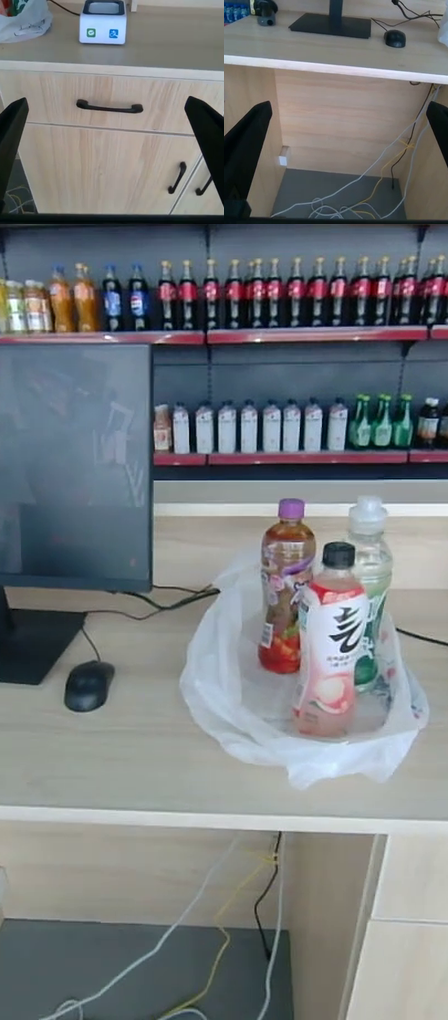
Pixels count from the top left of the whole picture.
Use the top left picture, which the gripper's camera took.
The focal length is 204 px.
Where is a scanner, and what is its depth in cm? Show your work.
Pixel: (103, 29)
Edges: (79, 22), (126, 22)
Size in pixels = 126 - 79 = 47 px
True size: about 9.2 cm
Depth = focal length * true size / size in pixels = 204 * 9.2 / 47 = 39.9 cm
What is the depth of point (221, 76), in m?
0.353
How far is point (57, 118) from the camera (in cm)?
43.6
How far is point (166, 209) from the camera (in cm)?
64.7
